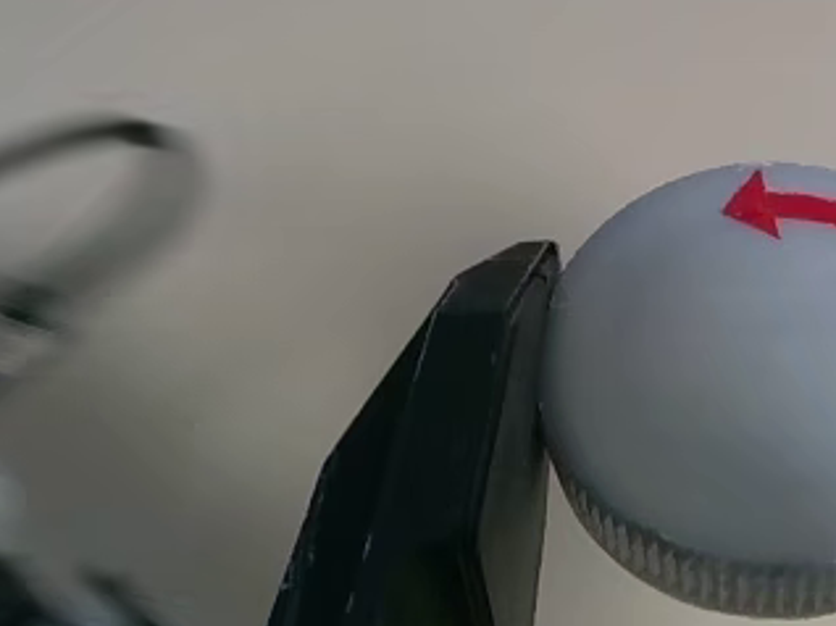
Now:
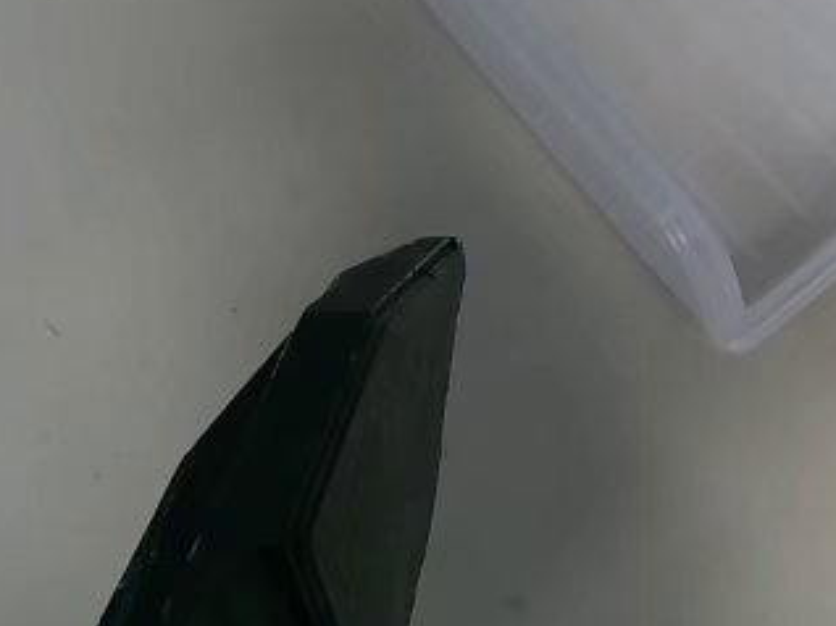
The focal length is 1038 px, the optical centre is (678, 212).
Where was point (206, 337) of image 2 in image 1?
out of view
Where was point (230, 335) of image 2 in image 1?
out of view
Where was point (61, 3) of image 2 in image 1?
out of view
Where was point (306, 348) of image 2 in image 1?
on the gripper
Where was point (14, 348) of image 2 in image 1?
out of view
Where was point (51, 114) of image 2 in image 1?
out of view
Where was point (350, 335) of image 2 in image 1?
on the gripper
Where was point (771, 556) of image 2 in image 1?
out of view
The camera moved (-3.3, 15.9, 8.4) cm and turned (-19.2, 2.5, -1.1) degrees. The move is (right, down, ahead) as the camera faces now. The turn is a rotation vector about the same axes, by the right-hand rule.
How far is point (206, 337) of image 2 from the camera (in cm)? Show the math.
In image 1: out of view, so can't triangulate
Depth ~ 17.3 cm
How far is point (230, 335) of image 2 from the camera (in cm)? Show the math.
In image 1: out of view, so can't triangulate
Depth ~ 17.3 cm
